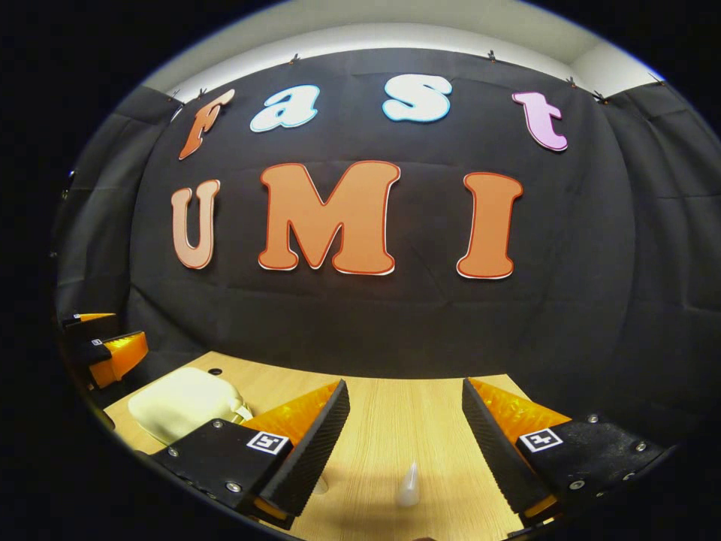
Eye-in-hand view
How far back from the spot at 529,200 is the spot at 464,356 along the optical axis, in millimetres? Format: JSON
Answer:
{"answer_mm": 105}
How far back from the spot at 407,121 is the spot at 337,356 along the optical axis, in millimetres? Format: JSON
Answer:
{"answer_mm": 158}
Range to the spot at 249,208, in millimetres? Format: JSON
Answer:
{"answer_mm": 601}
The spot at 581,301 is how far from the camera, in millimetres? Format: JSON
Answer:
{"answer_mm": 478}
